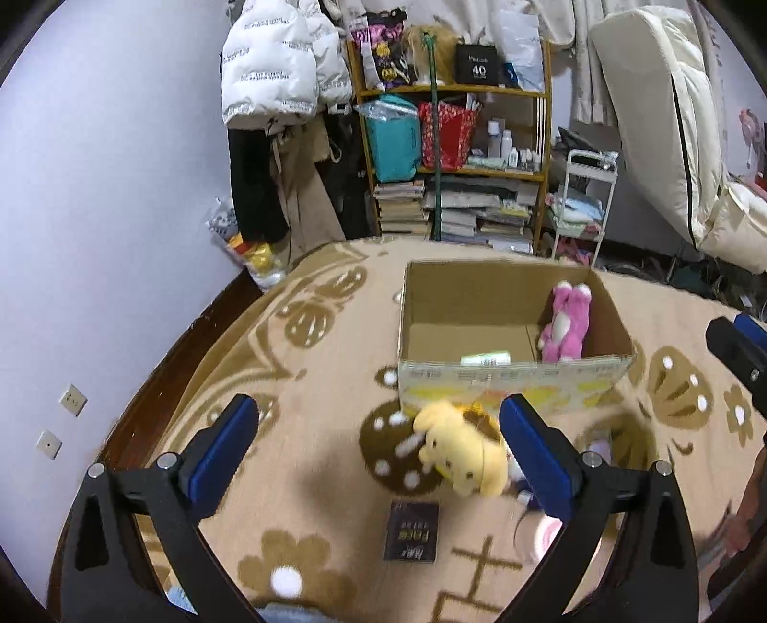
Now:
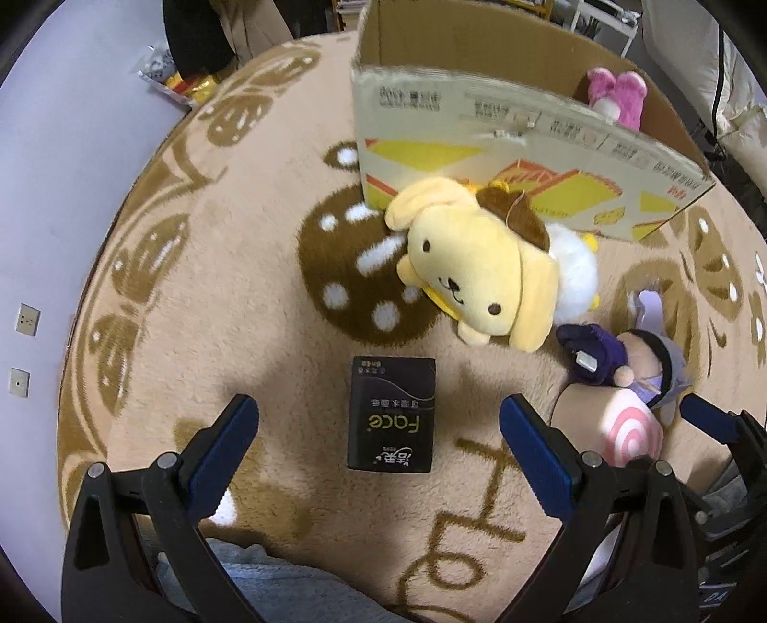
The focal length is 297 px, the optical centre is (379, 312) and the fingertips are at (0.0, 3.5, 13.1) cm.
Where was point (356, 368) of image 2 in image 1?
[392, 508]
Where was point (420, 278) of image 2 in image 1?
[431, 460]
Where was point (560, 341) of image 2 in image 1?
[518, 490]
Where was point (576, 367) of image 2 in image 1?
[525, 503]
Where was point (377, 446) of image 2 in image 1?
[403, 548]
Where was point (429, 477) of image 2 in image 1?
[434, 569]
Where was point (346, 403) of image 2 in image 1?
[385, 527]
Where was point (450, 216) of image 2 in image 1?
[448, 428]
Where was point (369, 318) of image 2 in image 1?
[401, 480]
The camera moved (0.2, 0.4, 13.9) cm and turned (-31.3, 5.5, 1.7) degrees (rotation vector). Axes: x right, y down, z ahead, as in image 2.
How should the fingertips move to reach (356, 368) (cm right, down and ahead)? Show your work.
Match in image 1: (392, 508)
Lens distortion: too large to triangulate
Depth ≈ 15.8 cm
Right of the camera = (x - centre x) × depth / focal length = (356 - 379) × 15.8 / 297 = -1.2 cm
Down from the camera = (y - centre y) × depth / focal length = (368 - 312) × 15.8 / 297 = 3.0 cm
From the fingertips = (right, down, depth) - fingertips = (-1.2, 3.0, 15.8) - (0.0, 3.5, 13.1) = (-1.2, -0.5, 2.7) cm
If I closed now, would that point be between the fingertips? no
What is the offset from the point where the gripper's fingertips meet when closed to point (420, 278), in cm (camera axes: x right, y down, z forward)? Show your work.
Match in image 1: (431, 460)
Lens distortion: too large to triangulate
Depth ≈ 16.4 cm
Right of the camera = (x - centre x) × depth / focal length = (420 - 379) × 16.4 / 297 = 2.3 cm
Down from the camera = (y - centre y) × depth / focal length = (278 - 312) × 16.4 / 297 = -1.9 cm
From the fingertips = (right, down, depth) - fingertips = (2.3, -1.9, 16.4) - (0.0, 3.5, 13.1) = (2.3, -5.4, 3.3) cm
If I closed now, would that point be between the fingertips? no
